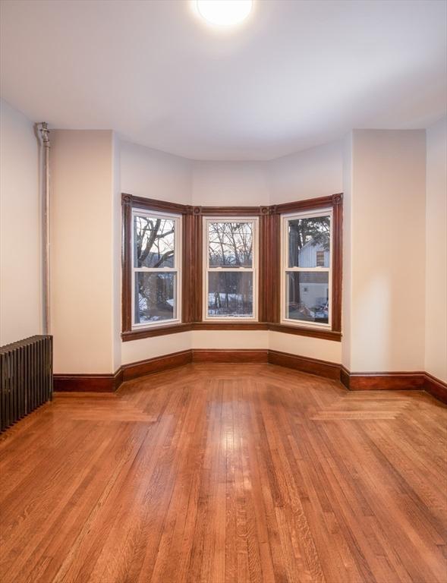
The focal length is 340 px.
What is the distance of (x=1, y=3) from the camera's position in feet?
6.49

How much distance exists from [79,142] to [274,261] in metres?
2.81

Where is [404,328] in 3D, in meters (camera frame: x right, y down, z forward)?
(2.03, 0.41, 3.78)

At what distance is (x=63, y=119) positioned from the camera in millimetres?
3420

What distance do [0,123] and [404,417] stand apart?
4.58 metres

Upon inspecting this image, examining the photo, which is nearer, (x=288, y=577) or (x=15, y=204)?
(x=288, y=577)

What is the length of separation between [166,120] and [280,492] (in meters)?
3.40

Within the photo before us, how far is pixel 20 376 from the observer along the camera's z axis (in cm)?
299

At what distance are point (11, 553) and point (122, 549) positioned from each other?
1.69 ft

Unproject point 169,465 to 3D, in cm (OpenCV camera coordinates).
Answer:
(-37, 120, 231)

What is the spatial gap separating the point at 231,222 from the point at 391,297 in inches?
92.5

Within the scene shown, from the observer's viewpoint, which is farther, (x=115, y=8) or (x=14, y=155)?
(x=14, y=155)

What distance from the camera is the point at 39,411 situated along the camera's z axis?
3.25 metres

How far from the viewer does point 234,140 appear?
395 cm

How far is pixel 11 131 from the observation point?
3.20 metres

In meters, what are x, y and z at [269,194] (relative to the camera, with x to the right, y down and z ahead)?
(0.65, -1.37, 4.76)

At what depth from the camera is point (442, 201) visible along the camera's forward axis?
350 cm

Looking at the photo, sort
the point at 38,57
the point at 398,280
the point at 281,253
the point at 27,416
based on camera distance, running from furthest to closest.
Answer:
the point at 281,253
the point at 398,280
the point at 27,416
the point at 38,57

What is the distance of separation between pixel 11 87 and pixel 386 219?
12.6 feet

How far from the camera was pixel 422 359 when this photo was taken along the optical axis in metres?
3.80

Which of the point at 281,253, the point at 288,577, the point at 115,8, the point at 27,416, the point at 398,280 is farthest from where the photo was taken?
the point at 281,253

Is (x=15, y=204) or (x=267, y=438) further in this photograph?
(x=15, y=204)

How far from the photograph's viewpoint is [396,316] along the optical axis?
12.4ft
